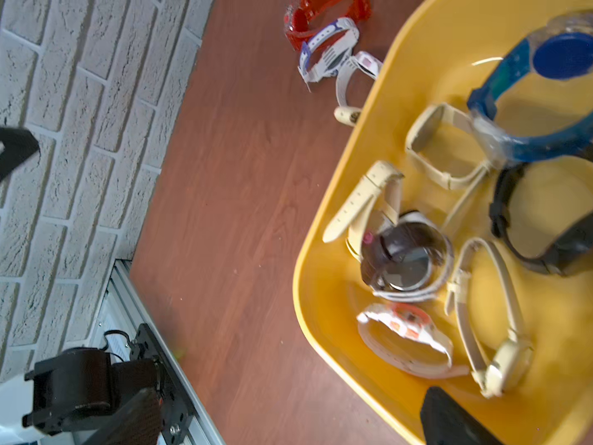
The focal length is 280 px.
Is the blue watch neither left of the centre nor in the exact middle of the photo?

Yes

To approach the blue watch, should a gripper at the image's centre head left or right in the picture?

Right

